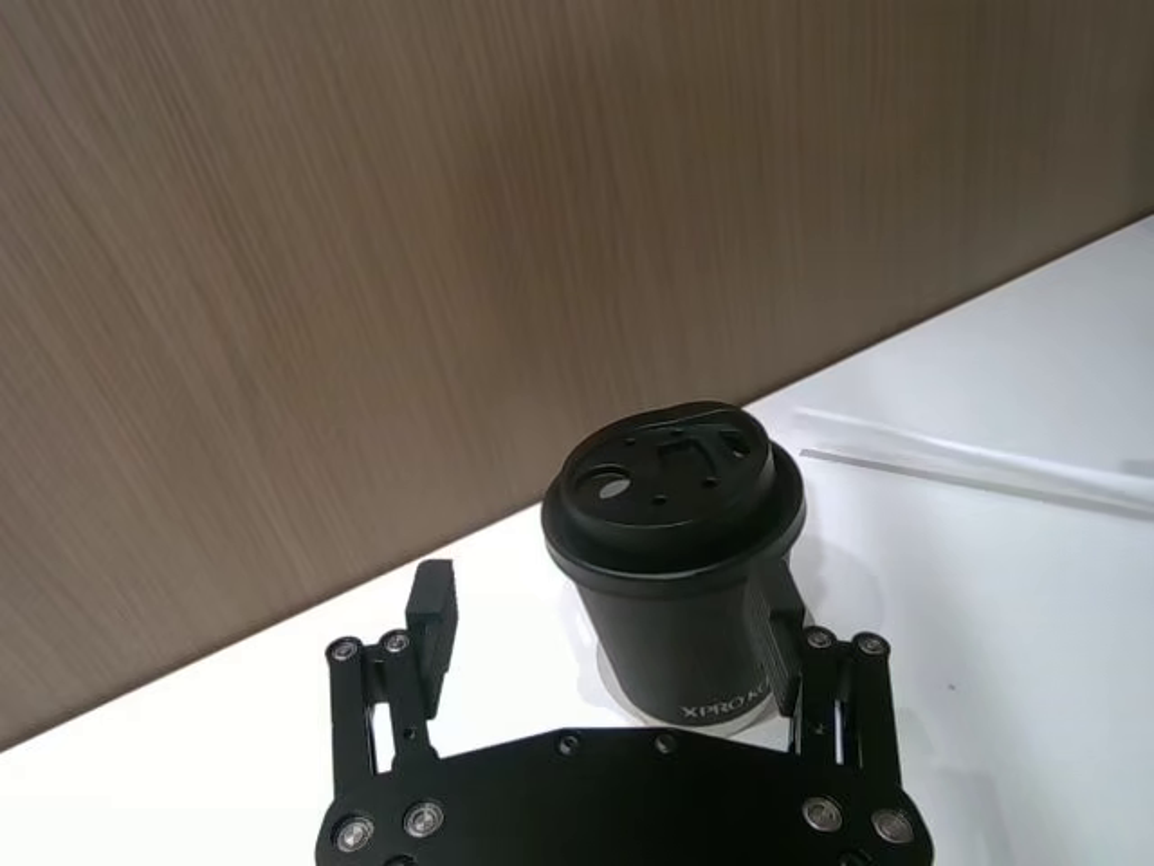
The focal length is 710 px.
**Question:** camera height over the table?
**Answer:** 226 mm

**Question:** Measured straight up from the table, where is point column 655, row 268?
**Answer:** 98 mm

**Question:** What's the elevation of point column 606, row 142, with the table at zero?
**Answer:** 171 mm

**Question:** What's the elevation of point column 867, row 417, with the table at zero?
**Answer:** 0 mm

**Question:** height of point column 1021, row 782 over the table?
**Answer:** 0 mm

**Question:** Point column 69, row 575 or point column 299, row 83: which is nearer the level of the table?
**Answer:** point column 69, row 575

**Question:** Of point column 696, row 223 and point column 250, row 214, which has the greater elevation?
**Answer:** point column 250, row 214

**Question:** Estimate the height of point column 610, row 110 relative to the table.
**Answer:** 185 mm

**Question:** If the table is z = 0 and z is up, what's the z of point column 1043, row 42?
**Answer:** 166 mm

